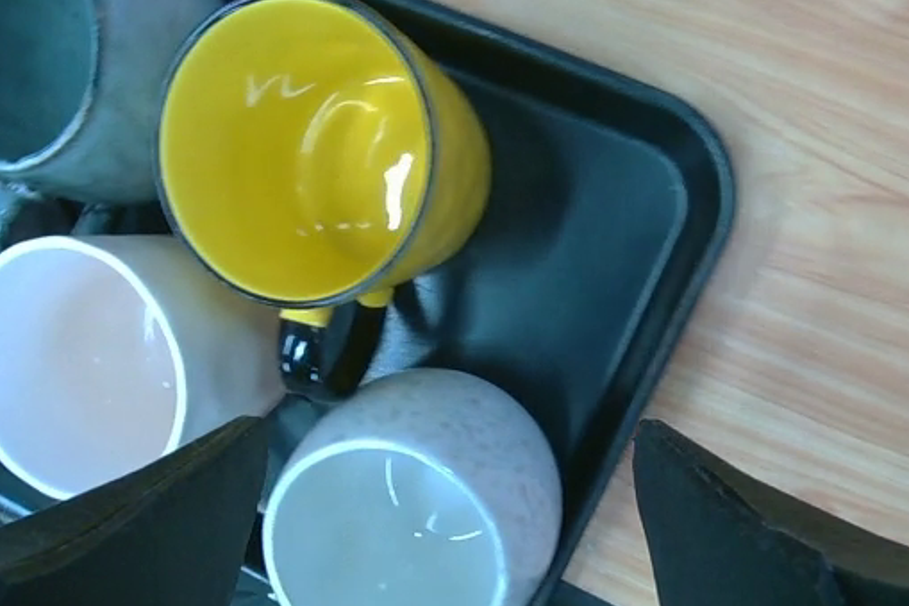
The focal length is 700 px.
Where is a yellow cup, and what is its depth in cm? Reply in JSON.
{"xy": [325, 158], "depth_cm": 26.2}
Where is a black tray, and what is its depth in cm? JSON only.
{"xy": [572, 292], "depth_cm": 26.7}
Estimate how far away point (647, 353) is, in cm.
25.0
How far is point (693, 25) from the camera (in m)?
0.24
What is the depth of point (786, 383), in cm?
25.5
